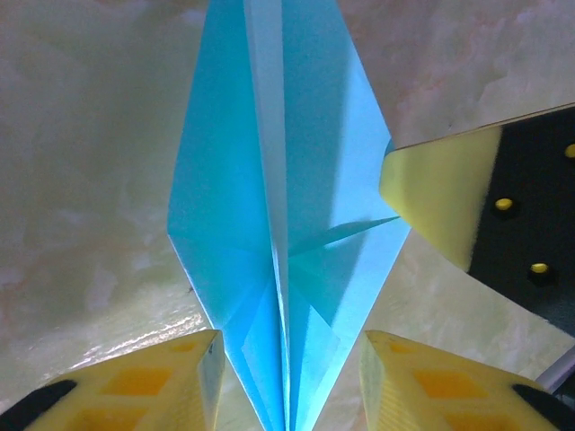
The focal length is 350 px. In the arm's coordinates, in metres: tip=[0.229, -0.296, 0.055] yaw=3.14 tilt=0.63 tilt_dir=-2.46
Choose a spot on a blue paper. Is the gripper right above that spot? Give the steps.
Blue paper: at (288, 240)
Where the gripper would land: (242, 286)
Gap right in the image: about 0.019 m
Gap up in the image: about 0.015 m
Image right, in the arm's axes = (cos(yaw), sin(yaw)) = (cos(3.14), sin(3.14)) = (-1.000, 0.002)
Image up, in the arm's axes = (-sin(yaw), cos(yaw)) = (-0.002, -1.000)
Move = gap right * image right + gap up * image up = 0.019 * (-1.000, 0.002) + 0.015 * (-0.002, -1.000) = (-0.019, -0.015) m
New position = tip + move = (0.229, -0.296) + (-0.019, -0.015) = (0.210, -0.311) m
Length of the move = sqrt((-0.019)^2 + (-0.015)^2) = 0.024 m
Lined up (within 0.02 m)? 0.024 >= 0.02, so no
